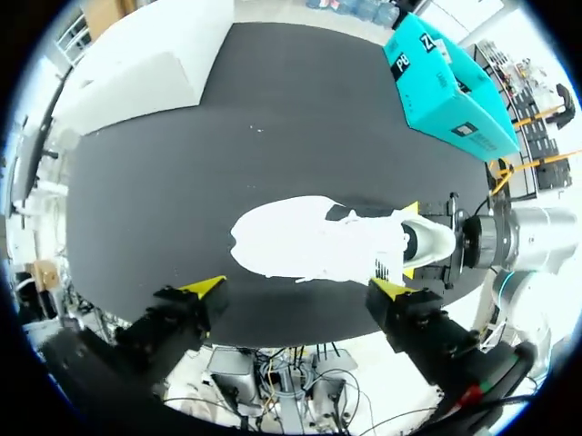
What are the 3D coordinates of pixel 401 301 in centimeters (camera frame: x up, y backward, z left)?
(-3.7, -6.6, -4.5)

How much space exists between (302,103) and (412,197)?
0.855ft

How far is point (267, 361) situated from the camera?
32.03 inches

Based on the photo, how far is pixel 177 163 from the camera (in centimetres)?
25.4

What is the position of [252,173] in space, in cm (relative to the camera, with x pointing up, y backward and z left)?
(6.0, -27.0, 6.2)

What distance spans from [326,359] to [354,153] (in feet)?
3.302

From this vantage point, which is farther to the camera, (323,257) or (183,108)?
(183,108)

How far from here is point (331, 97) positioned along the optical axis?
0.297 m

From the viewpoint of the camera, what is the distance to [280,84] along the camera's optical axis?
28.5 centimetres

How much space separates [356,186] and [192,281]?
0.296m

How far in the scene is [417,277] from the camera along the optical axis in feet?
0.766

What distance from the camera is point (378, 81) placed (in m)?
0.320

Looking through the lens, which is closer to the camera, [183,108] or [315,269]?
[315,269]

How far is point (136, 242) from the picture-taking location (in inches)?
9.29

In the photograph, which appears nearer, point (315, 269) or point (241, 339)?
point (315, 269)

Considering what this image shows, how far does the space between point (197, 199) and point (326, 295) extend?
0.800ft

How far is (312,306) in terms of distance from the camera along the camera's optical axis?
0.271 metres
